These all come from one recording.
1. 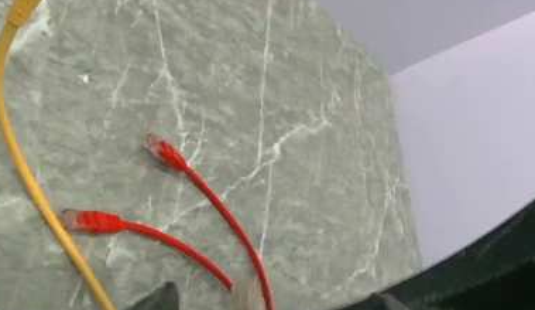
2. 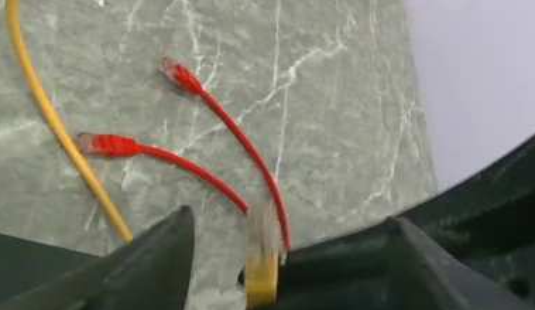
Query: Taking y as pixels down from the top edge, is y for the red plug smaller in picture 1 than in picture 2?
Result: no
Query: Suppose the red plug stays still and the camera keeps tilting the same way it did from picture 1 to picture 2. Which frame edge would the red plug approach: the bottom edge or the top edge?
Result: the top edge
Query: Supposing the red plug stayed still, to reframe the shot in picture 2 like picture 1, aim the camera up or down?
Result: up
